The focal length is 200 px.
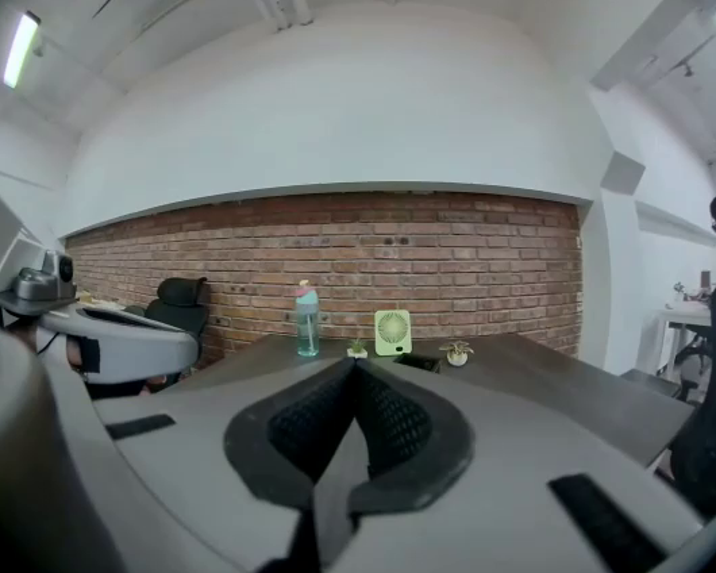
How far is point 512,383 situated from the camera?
1.530 feet

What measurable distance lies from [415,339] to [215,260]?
1111mm

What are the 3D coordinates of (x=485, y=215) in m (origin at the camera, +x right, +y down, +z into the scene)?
(0.618, -0.330, 0.847)

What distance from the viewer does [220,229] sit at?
97.6cm

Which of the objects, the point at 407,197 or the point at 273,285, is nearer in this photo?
the point at 407,197

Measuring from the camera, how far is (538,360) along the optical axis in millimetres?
559

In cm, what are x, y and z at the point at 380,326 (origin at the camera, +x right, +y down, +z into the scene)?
(8.3, 15.0, 76.2)

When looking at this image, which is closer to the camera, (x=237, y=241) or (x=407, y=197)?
(x=407, y=197)

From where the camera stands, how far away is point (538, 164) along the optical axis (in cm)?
67.2

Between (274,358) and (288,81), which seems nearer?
(274,358)

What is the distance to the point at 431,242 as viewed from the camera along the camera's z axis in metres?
0.88

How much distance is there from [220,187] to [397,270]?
0.95 meters

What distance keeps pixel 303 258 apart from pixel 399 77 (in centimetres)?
105.3

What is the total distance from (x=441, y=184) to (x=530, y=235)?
56.2cm

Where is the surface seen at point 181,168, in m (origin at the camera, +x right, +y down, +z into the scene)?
(-1.028, -0.650, 0.840)

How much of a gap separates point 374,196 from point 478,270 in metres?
0.60

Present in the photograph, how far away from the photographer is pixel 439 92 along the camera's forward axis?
697 millimetres

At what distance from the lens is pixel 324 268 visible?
0.93m

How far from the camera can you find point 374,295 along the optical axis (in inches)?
36.16

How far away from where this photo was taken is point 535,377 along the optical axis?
46.3 centimetres

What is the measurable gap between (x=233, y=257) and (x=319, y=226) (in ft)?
1.65
